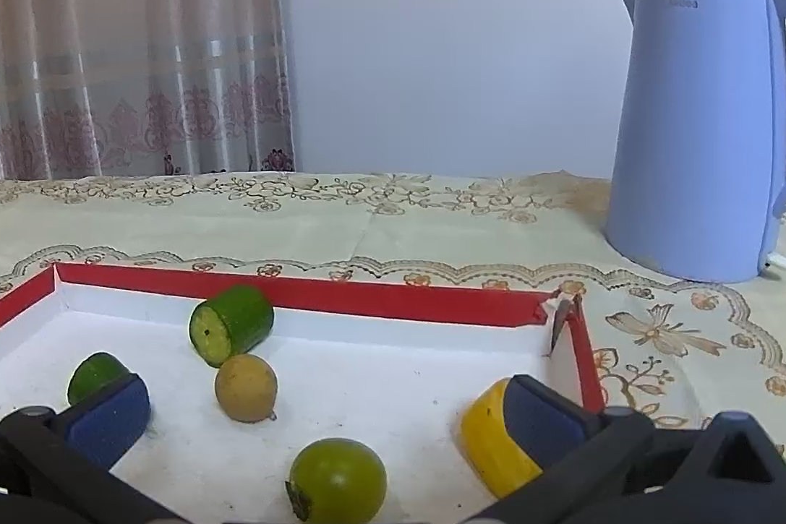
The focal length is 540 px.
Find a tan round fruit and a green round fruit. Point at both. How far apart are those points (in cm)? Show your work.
Tan round fruit: at (246, 387), depth ≈ 22.3 cm
Green round fruit: at (339, 481), depth ≈ 16.4 cm
Offset across the image ≈ 4.1 cm
Depth offset = 22.3 - 16.4 = 5.9 cm
Straight-line distance = √(offset across the image² + depth offset²) = √(4.1² + 5.9²) = 7.2 cm
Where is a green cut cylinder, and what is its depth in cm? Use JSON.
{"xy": [231, 324], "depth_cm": 26.6}
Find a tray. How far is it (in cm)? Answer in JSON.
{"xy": [306, 292], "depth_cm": 29.0}
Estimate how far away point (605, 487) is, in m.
0.064
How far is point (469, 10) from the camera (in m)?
1.040
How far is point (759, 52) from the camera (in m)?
0.265
